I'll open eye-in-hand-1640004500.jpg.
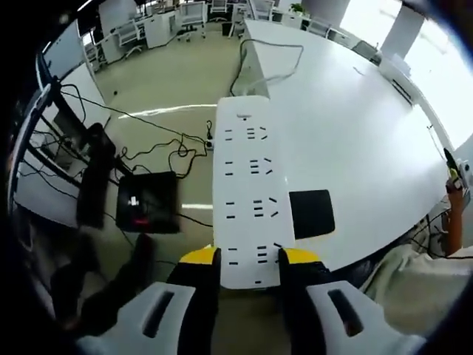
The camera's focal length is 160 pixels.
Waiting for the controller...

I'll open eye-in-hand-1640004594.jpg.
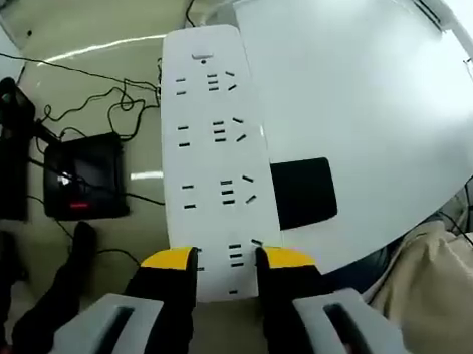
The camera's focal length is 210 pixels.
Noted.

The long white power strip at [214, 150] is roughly 7.2 centimetres across.
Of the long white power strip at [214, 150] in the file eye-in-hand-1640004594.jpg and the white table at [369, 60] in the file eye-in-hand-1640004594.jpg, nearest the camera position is the long white power strip.
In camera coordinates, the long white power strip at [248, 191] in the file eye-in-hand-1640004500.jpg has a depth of 14.4 centimetres.
